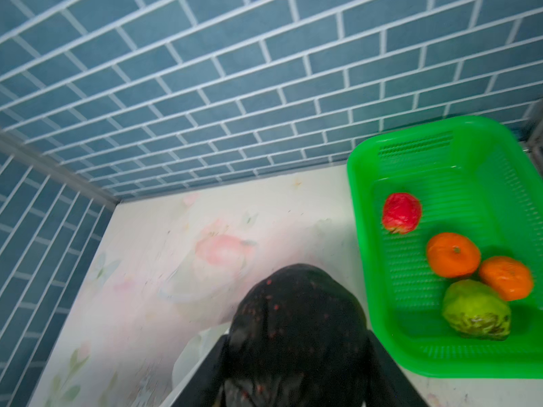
1. So how far away from us is the red fruit at pixel <401, 213> in this picture?
[A] 76 centimetres
[B] 39 centimetres
[B] 39 centimetres
2. I'm trying to figure out how much farther back the green fruit at pixel <475, 309> is than the dark avocado at pixel <296, 303>. Any idea?
[A] 44 centimetres
[B] 30 centimetres
[C] 14 centimetres
[D] 20 centimetres
[D] 20 centimetres
3. Which has the lower depth value, the spot at <258, 311> or the spot at <118, 383>?
[A] the spot at <118, 383>
[B] the spot at <258, 311>
[B] the spot at <258, 311>
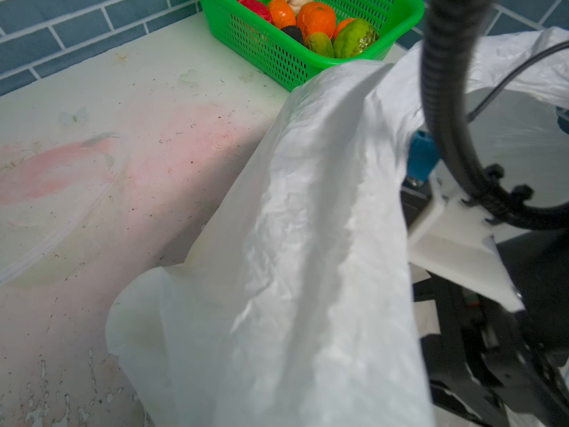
4. So how far away from us is the green basket at pixel <278, 57> in this picture?
[A] 40 centimetres
[B] 22 centimetres
[C] 74 centimetres
[A] 40 centimetres
5. I'm trying to figure out how much farther back the spot at <68, 8> is than the spot at <44, 324>. Any idea?
[A] 17 centimetres
[B] 10 centimetres
[C] 3 centimetres
[D] 6 centimetres
[A] 17 centimetres
6. Which has the lower depth value, the spot at <164, 257> or the spot at <215, 86>?
[A] the spot at <164, 257>
[B] the spot at <215, 86>
[A] the spot at <164, 257>
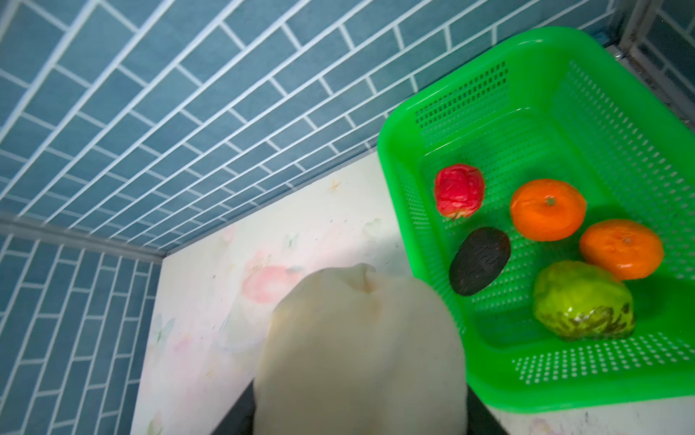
7. So how far away from us is the green basket at pixel <564, 380> in this picture?
[A] 7 centimetres
[B] 12 centimetres
[C] 21 centimetres
[D] 38 centimetres
[C] 21 centimetres
8. I'm trying to figure out how much farther back the spot at <284, 117> is than the pale cream fruit at pixel <357, 358>. Any idea?
[A] 73 centimetres
[B] 19 centimetres
[C] 140 centimetres
[D] 38 centimetres
[D] 38 centimetres
9. Which has the lower depth value, the tiled wall at pixel <150, 112> or the spot at <139, 312>?
[A] the spot at <139, 312>
[B] the tiled wall at pixel <150, 112>
[B] the tiled wall at pixel <150, 112>
